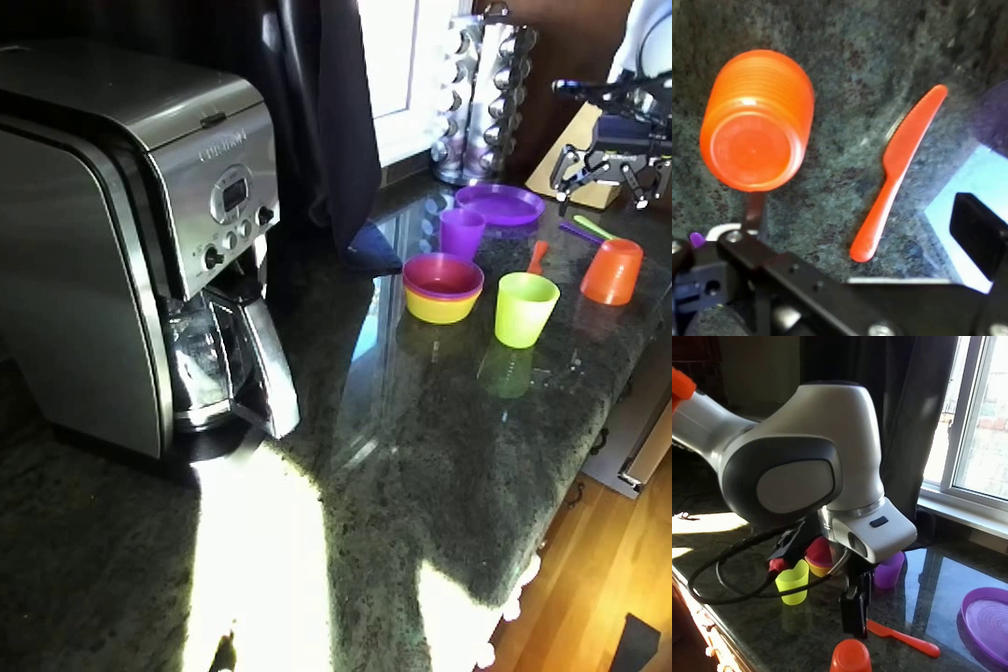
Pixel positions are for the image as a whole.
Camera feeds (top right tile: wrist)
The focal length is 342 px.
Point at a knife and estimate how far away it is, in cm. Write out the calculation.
Pixel: (895, 163)
Opposite edges: (852, 260), (931, 88)
Size in pixels = sqrt((931 - 852)^2 + (260 - 88)^2) = 189 px
Real size ≈ 16.9 cm
Distance from the camera = focal length * real size / size in pixels = 342 * 16.9 / 189 = 30.6 cm
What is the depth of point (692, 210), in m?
0.31
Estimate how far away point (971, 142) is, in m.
0.27
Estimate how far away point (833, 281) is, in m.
0.09
